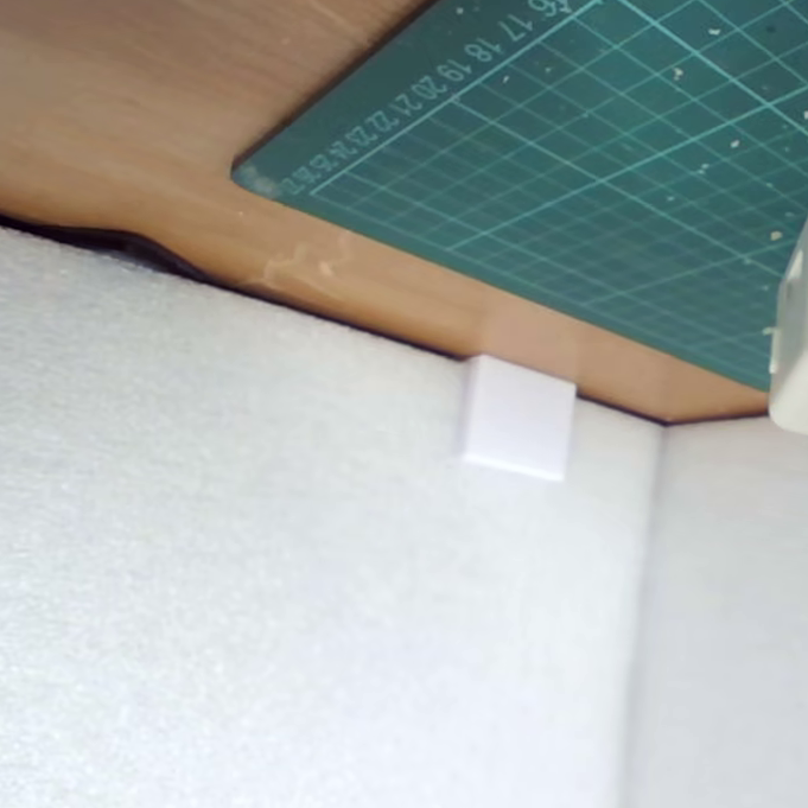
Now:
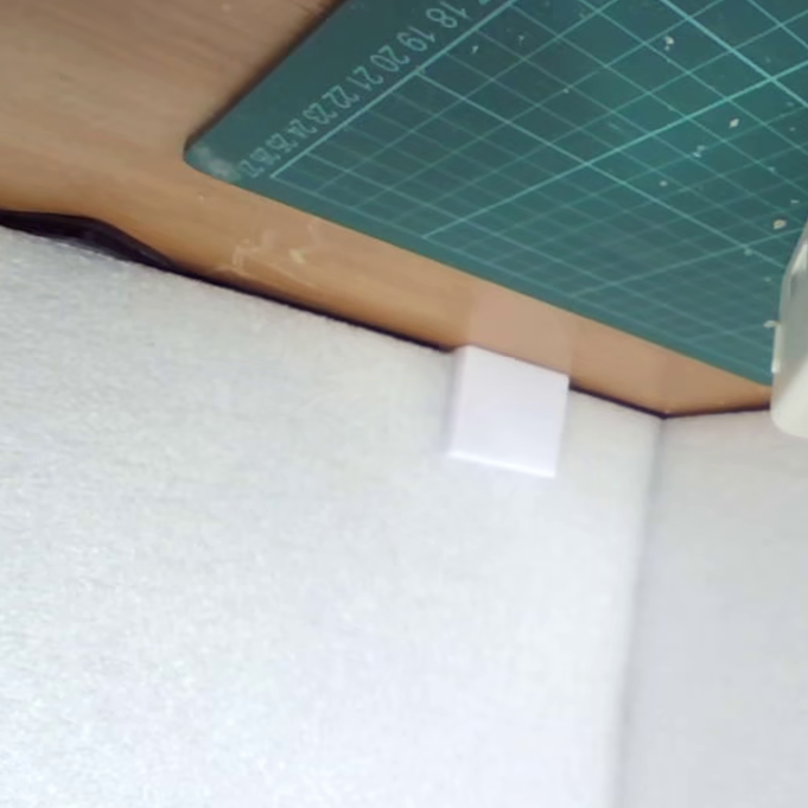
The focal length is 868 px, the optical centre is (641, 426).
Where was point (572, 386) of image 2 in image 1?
[579, 394]
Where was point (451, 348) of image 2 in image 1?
[465, 357]
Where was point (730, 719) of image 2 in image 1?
[731, 712]
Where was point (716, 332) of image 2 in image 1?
[717, 339]
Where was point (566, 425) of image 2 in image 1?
[573, 431]
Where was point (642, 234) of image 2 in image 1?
[650, 245]
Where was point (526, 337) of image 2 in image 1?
[537, 345]
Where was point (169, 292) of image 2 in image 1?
[204, 302]
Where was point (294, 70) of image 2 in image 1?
[342, 97]
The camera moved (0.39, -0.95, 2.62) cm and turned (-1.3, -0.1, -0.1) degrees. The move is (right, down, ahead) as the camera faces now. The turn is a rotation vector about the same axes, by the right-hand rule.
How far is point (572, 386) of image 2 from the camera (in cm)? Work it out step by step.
In image 1: (579, 394)
Lens distortion: small
With the camera's turn undone = (579, 394) rotated by (1.3, 0.1, 0.1) degrees = (581, 374)
Disparity in y = 374 - 386 = -12 px
Pixels from centre = 374 - 426 = -52 px
Depth = (focal length × move down - pixels from centre × move ahead) / disparity = (868 × (-0.95) - (-52) × 2.62) / (-12) = (-824.6 - (-136.24)) / (-12) = -688.36 / (-12) = 57.4 cm
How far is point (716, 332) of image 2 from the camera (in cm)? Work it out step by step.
In image 1: (717, 339)
Lens distortion: small
With the camera's turn undone = (717, 339) rotated by (1.3, 0.1, 0.1) degrees = (719, 319)
Disparity in y = 319 - 332 = -13 px
Pixels from centre = 319 - 426 = -107 px
Depth = (focal length × move down - pixels from centre × move ahead) / disparity = (868 × (-0.95) - (-107) × 2.62) / (-13) = (-824.6 - (-280.34)) / (-13) = -544.26 / (-13) = 41.9 cm
